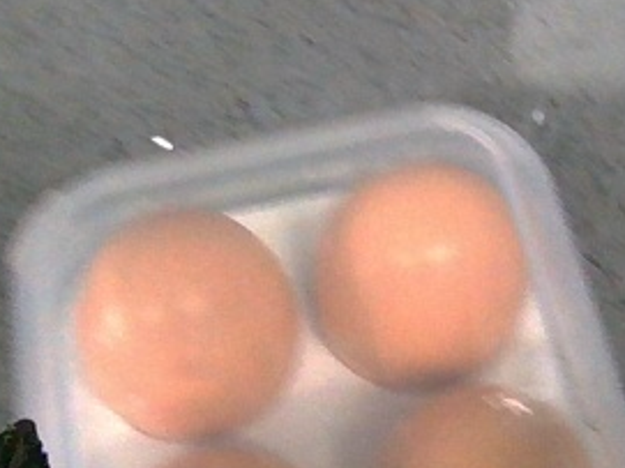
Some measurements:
Prompt: Can I get the width of the egg at (187, 307) in centimetres?
Response: 3.8 centimeters

Prompt: i need the depth for the egg at (187, 307)
Measure in centimetres.
Response: 15.1 centimeters

